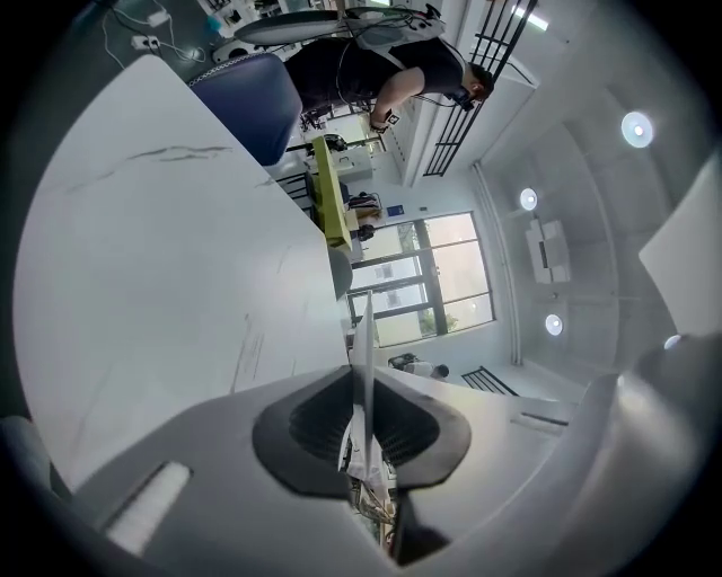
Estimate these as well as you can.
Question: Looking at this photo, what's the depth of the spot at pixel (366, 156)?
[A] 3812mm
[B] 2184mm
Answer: A

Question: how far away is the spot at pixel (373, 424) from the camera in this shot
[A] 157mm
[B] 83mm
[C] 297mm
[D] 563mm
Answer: B

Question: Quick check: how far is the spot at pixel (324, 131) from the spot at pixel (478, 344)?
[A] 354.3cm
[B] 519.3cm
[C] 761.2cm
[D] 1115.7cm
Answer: C

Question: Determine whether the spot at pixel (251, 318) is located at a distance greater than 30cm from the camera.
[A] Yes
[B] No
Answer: B

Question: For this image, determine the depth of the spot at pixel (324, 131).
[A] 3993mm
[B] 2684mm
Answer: A

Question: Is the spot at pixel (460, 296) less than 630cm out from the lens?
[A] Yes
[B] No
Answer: A

